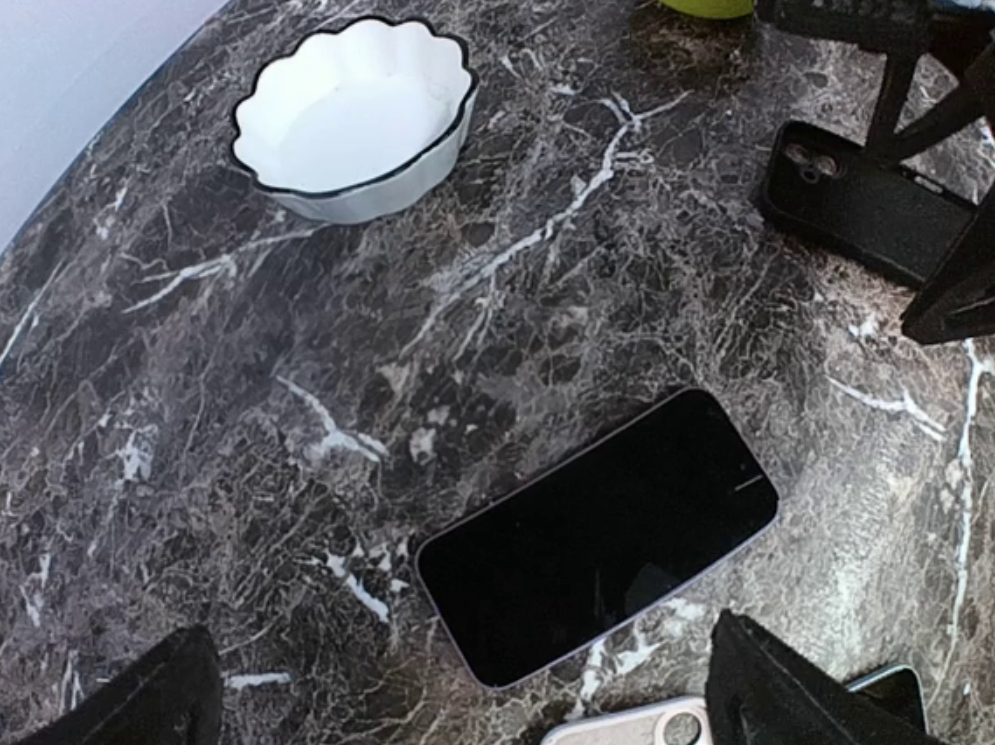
Of the white bowl @ (354,125) and the marble, the object farther from the gripper's fingertips is the white bowl.
The phone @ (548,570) lies, in relation to the white bowl @ (354,125), on the right side of it in the image.
the depth move for the white bowl @ (354,125) to reach the phone, relative to the camera, is closer
the on-screen vertical direction for getting the white bowl @ (354,125) to the phone is down
